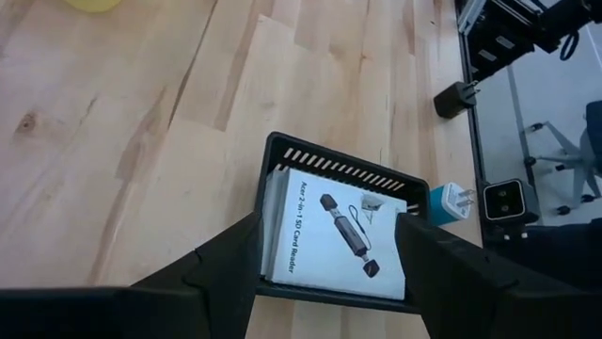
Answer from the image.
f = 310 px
Query: Side of the black tray seen at <289, 152> with respect to the end effector: left or right?
1) left 2) right
Result: 1
Query: Depth to the black tray seen at <289, 152>, please.
1) 12 cm 2) 24 cm
Result: 2
